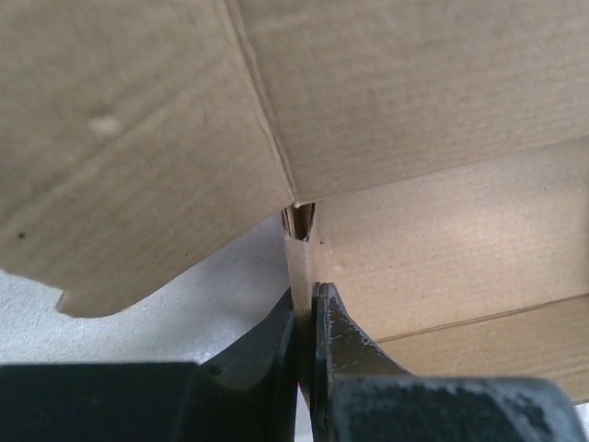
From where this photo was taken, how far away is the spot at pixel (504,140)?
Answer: ~4.0 inches
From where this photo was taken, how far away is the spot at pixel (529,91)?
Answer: ~3.8 inches
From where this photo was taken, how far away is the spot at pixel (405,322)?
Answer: ~7.2 inches
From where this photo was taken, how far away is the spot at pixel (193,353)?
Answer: ~6.2 inches
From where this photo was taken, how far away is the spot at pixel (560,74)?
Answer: ~3.7 inches
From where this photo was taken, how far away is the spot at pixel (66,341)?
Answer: ~5.5 inches
